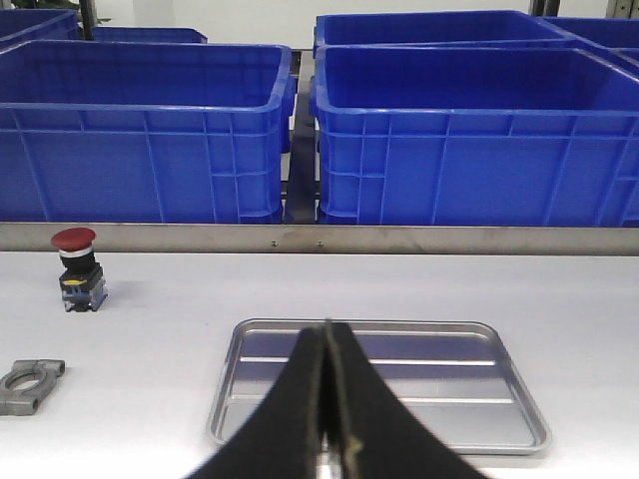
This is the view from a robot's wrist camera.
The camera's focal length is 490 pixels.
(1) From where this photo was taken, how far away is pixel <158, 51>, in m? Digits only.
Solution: 0.797
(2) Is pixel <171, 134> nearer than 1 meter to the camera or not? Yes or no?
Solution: yes
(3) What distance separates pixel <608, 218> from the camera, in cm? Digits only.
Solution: 60.1
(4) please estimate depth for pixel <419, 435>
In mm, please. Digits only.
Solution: 71
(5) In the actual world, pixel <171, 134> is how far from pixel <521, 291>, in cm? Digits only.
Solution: 41.5
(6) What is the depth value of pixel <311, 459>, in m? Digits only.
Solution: 0.065
